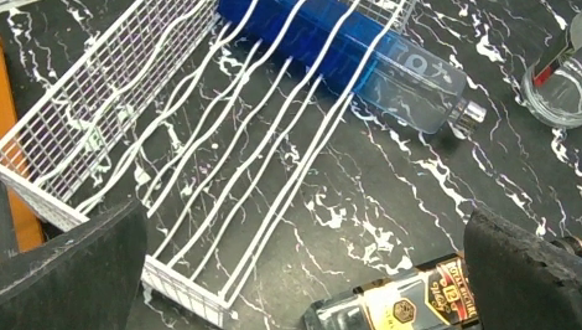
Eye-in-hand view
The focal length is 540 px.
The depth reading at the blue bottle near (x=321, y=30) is five hundred forty-four millimetres.
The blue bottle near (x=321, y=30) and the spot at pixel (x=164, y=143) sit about two hundred millimetres from each other.
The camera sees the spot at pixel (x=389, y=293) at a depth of four hundred sixty-two millimetres.
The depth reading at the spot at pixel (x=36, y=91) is five hundred seventy millimetres.
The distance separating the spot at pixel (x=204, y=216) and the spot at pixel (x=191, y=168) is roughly fifty-four millimetres.
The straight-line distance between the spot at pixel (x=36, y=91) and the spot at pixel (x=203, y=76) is one hundred seventy-five millimetres.
